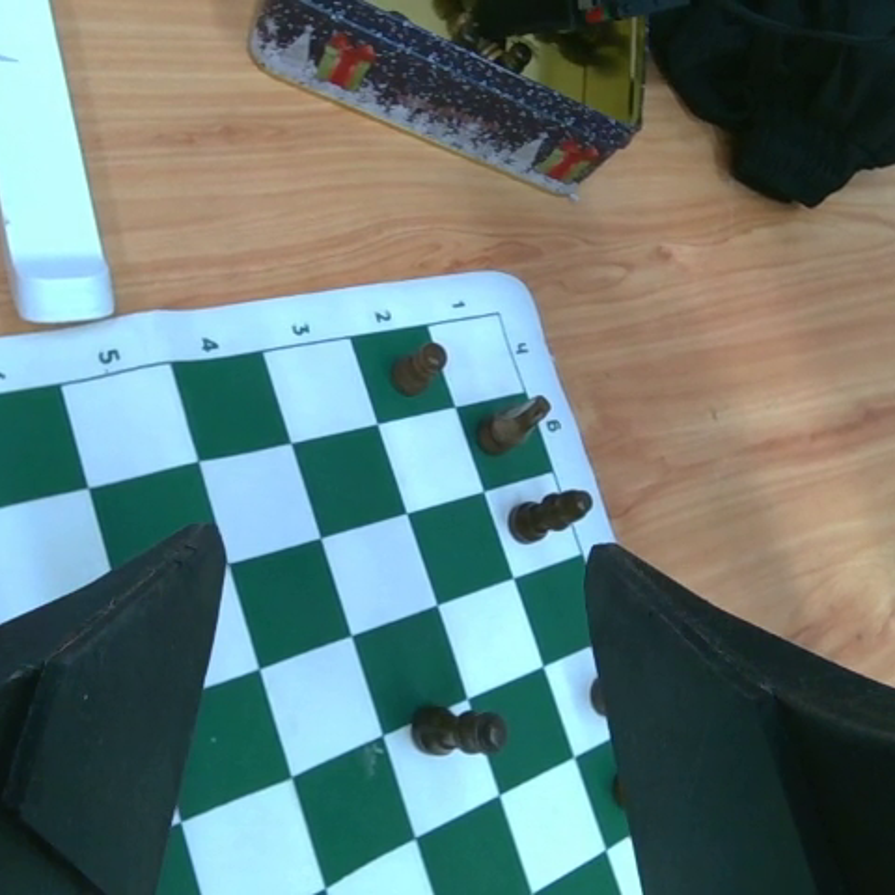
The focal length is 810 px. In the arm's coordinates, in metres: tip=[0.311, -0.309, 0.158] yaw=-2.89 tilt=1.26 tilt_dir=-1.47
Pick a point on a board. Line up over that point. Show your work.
Board: at (235, 401)
Going straight down, the gripper lands at: (225, 642)
Error right in the picture: about -0.006 m
Error up in the picture: about 0.085 m
Picture right, in the arm's axes = (cos(yaw), sin(yaw)) = (cos(-2.89), sin(-2.89)) = (-0.969, -0.249)
Picture up, in the arm's axes = (-sin(yaw), cos(yaw)) = (0.249, -0.969)
Move = error right * picture right + error up * picture up = -0.006 * (-0.969, -0.249) + 0.085 * (0.249, -0.969) = (0.027, -0.081) m
Goal = tip + move = (0.311, -0.309) + (0.027, -0.081) = (0.338, -0.390) m
Distance to move = sqrt(0.027^2 + (-0.081)^2) = 0.085 m
Lined up before moving (within 0.02 m)? 0.085 >= 0.02, so no
